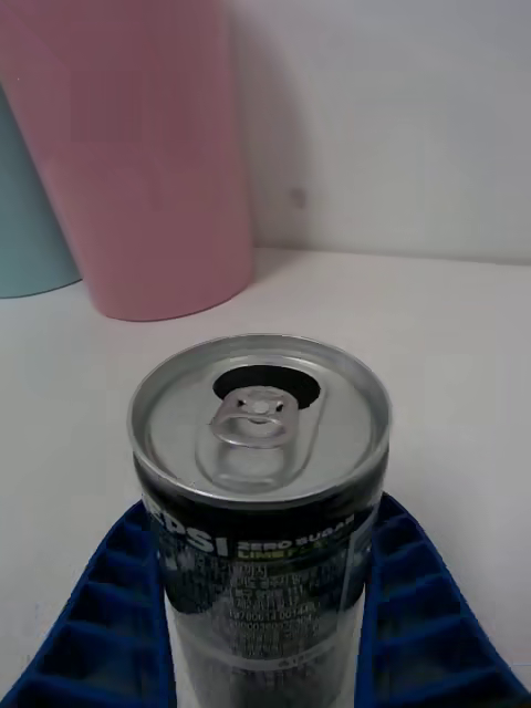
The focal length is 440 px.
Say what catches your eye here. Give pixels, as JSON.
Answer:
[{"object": "can", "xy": [262, 443]}]

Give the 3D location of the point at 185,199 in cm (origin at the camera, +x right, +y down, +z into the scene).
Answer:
(-5.1, -10.7, 29.6)

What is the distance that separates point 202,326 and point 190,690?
0.227m

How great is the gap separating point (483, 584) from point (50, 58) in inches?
12.82

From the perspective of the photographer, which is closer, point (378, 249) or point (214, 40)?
point (214, 40)

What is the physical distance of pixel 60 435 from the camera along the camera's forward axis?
24.3 centimetres

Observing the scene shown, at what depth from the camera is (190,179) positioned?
0.291 m

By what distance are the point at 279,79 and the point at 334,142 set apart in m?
0.066

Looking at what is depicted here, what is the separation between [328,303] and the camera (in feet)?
1.075

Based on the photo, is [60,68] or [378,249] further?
[378,249]

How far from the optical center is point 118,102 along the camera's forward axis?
0.253 meters

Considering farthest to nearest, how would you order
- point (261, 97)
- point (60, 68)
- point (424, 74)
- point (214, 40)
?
point (261, 97), point (424, 74), point (214, 40), point (60, 68)

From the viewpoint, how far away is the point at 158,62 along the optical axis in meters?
0.249

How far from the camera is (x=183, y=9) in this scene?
0.245m

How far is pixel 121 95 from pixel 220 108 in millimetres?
68

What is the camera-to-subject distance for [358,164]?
35.5cm

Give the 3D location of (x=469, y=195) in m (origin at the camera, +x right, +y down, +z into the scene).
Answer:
(0.162, -0.126, 0.334)

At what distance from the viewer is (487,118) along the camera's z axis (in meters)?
0.302
